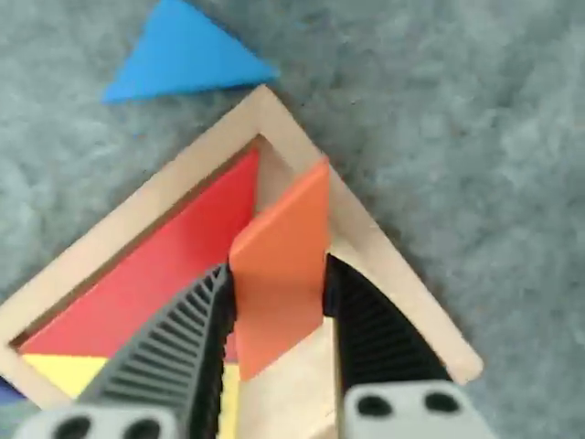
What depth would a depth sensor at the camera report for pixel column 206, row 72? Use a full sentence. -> The range from the camera to pixel column 206, row 72 is 0.126 m.
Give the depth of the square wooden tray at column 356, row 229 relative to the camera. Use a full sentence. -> From the lens, the square wooden tray at column 356, row 229 is about 0.139 m away.
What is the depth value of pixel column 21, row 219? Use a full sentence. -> Judging by eye, pixel column 21, row 219 is 0.141 m from the camera.
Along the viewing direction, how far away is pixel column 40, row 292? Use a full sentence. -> The photo places pixel column 40, row 292 at a depth of 0.136 m.
